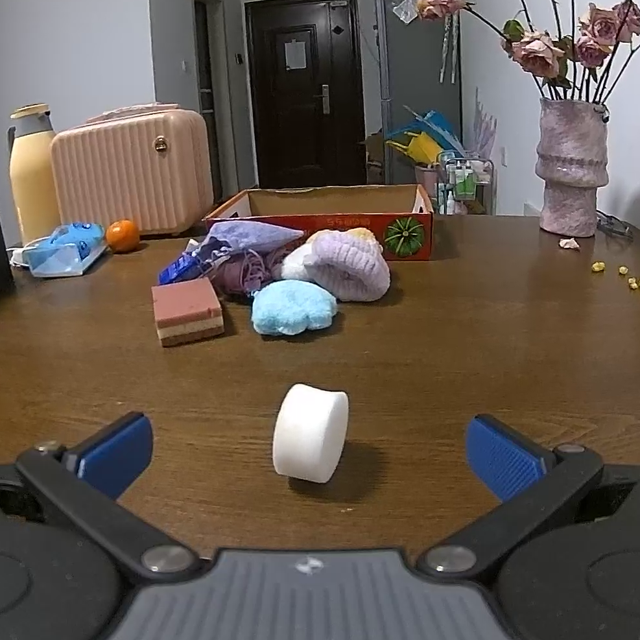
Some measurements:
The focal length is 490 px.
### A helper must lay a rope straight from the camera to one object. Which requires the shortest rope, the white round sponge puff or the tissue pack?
the white round sponge puff

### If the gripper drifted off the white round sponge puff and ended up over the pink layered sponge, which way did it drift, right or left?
left

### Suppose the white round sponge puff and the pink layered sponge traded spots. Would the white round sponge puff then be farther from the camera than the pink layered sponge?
yes

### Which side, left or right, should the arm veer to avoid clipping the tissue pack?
right

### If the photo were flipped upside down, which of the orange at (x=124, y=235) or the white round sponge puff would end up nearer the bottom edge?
the orange

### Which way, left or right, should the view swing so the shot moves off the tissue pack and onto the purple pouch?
right

